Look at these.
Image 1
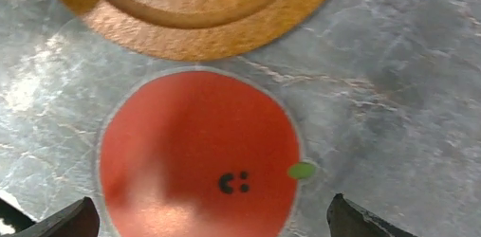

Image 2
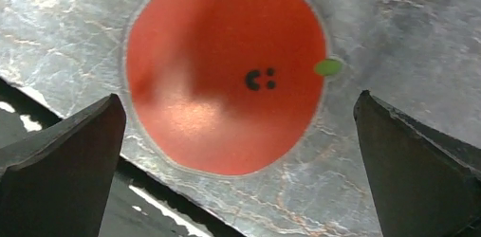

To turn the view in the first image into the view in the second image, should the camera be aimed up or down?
down
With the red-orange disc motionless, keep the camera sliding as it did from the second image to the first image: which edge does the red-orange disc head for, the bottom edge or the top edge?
the bottom edge
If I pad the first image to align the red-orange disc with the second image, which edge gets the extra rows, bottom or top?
bottom
